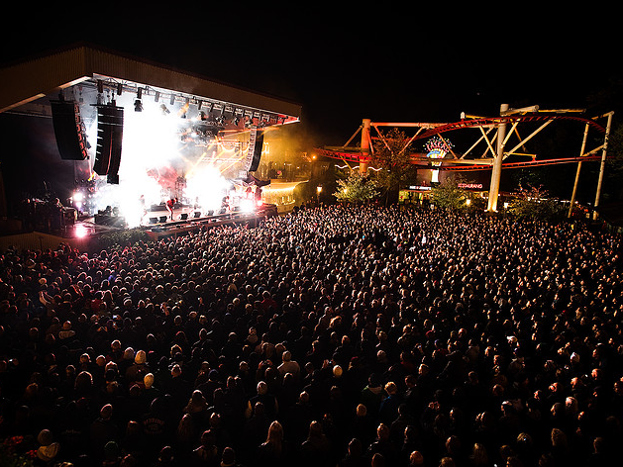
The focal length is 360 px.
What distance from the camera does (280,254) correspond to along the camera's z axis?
32.9 ft

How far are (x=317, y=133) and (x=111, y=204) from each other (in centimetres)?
2186

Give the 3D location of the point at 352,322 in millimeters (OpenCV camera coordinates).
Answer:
(748, 1638, 6627)

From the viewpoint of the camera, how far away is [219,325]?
5654mm

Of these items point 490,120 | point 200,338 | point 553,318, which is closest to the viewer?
point 200,338

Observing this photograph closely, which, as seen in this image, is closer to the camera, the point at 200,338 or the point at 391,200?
the point at 200,338

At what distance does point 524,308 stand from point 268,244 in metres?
6.82

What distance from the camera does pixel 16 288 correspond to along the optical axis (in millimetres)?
7162

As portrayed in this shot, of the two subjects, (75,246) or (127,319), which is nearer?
(127,319)

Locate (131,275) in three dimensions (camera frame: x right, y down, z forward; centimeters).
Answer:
(-391, 91, 770)

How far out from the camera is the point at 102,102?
14.4m

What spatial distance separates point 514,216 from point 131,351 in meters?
20.0

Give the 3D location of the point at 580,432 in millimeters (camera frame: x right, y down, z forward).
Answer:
(2748, 2037, 3690)

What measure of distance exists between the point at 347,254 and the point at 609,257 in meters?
7.56

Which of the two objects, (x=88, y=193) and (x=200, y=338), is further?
(x=88, y=193)

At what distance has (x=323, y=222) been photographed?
15242 millimetres

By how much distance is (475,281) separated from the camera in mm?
8260

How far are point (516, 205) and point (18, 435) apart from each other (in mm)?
22044

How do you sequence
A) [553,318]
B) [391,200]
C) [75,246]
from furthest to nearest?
[391,200] → [75,246] → [553,318]

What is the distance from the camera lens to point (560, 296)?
295 inches

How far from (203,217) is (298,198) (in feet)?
39.1

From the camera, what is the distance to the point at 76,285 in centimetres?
704

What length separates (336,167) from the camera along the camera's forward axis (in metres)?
30.1
